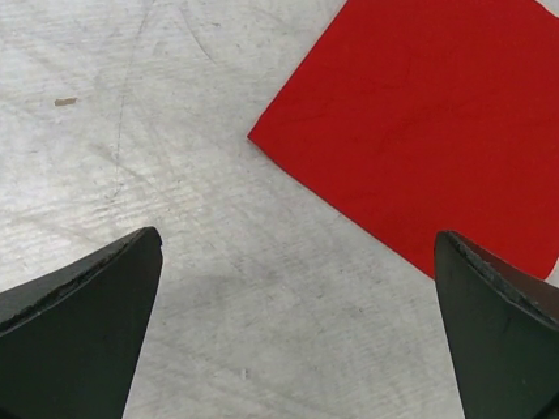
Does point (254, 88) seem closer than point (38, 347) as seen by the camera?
No

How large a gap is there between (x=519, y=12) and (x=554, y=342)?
0.318 m

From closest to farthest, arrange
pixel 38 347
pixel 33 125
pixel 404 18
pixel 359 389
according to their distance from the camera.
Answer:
pixel 38 347 → pixel 33 125 → pixel 359 389 → pixel 404 18

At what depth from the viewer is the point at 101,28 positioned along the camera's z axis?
277mm

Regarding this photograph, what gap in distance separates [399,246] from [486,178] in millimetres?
73

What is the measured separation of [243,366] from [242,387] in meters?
0.011

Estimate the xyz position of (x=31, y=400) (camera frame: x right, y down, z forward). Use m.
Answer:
(-0.040, 0.031, 0.087)

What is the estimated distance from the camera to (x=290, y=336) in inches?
11.15

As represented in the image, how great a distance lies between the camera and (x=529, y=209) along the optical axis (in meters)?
0.316

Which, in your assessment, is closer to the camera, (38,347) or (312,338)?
(38,347)

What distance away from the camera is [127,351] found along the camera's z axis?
12.8 cm

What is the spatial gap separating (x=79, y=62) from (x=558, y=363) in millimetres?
268

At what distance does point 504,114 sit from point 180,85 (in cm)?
20.2

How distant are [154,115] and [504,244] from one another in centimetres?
22.1

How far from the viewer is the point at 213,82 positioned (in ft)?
0.938

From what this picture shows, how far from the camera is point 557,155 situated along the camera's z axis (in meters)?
0.322

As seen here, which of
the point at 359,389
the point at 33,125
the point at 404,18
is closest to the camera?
the point at 33,125

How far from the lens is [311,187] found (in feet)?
0.954

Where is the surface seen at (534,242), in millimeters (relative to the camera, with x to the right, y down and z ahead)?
(161, 21, 314)

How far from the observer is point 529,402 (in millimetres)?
83

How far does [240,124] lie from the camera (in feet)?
0.941

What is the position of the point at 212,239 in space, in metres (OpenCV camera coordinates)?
(-0.035, 0.016, 0.279)
